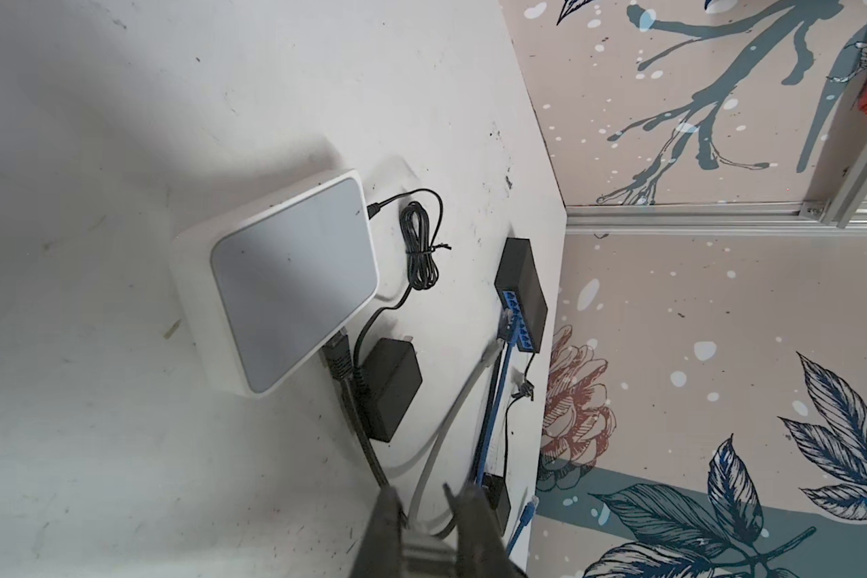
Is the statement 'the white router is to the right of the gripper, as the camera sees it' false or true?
False

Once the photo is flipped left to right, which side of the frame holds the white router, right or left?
Right

